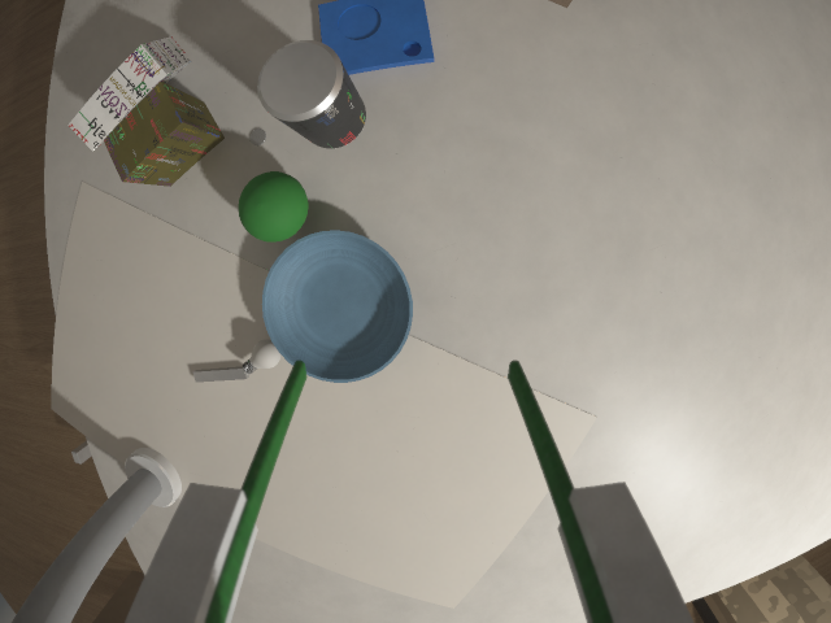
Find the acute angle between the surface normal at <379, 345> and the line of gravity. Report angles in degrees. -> 37
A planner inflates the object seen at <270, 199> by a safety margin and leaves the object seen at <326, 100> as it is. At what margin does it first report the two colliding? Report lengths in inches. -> 1.5
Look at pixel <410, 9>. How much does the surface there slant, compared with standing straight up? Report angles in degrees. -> 90
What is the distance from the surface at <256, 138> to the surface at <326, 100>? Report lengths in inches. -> 6.2
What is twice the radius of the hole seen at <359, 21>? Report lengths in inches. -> 1.8
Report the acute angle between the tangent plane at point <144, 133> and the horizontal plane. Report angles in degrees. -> 0
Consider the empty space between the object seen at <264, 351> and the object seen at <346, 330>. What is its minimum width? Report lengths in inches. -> 0.3
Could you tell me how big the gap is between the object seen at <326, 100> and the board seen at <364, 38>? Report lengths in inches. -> 0.4
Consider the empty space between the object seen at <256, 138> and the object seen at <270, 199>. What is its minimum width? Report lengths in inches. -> 1.8
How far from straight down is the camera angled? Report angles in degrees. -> 12
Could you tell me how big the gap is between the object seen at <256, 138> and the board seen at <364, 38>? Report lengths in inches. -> 3.3
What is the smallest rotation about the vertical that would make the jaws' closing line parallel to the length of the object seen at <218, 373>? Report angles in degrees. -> 7
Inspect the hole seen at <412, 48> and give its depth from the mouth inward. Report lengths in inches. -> 0.3
